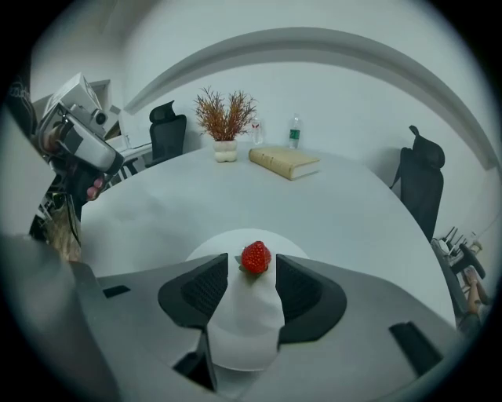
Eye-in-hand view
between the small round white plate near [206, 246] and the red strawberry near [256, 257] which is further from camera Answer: the small round white plate
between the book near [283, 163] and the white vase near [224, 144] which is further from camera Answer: the white vase
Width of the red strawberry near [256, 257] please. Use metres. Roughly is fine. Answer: 0.03 m
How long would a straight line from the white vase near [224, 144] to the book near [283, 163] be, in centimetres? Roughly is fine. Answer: 23 cm
